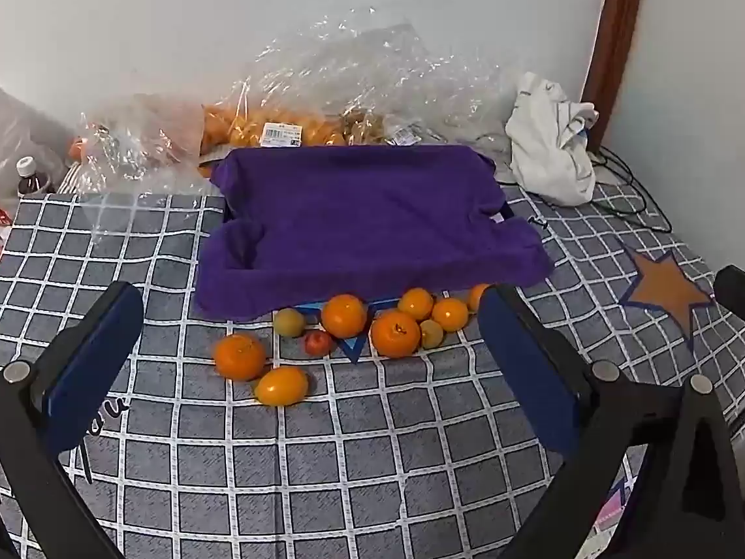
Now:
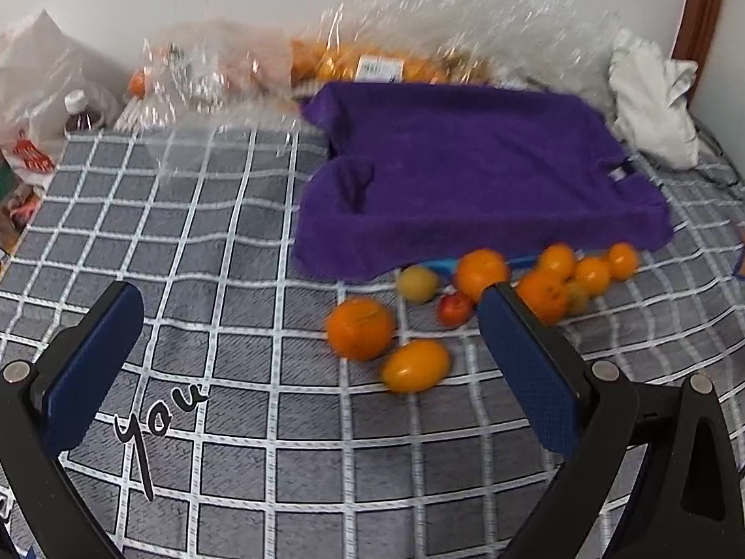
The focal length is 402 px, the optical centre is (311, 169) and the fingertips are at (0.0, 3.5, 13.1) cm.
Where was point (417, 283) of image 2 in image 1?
[287, 323]
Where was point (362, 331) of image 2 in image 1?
[239, 359]
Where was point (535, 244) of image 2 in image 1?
[399, 288]
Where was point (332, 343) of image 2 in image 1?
[218, 368]
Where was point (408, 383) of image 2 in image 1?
[274, 399]
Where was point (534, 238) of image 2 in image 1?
[404, 281]
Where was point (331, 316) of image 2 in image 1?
[217, 347]
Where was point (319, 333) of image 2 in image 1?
[211, 360]
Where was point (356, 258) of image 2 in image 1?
[244, 302]
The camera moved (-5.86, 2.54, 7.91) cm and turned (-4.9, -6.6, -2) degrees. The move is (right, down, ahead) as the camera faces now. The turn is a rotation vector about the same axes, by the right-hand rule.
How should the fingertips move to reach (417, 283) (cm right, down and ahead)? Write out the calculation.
Same point in image 1: (287, 323)
Lens distortion: too large to triangulate
Depth ≈ 25.8 cm
Right of the camera ≈ 7.2 cm
Down from the camera ≈ 7.7 cm
From the fingertips = (right, down, depth) - fingertips = (7.2, 7.7, 25.8) - (0.0, 3.5, 13.1) = (7.2, 4.2, 12.7) cm
Would closing now pinch that exact spot? no
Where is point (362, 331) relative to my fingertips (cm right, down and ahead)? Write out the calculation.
Same point in image 1: (239, 359)
Lens distortion: too large to triangulate
Depth ≈ 22.3 cm
Right of the camera ≈ 3.0 cm
Down from the camera ≈ 9.6 cm
From the fingertips = (right, down, depth) - fingertips = (3.0, 9.6, 22.3) - (0.0, 3.5, 13.1) = (3.0, 6.1, 9.2) cm
Would closing now pinch that exact spot? no
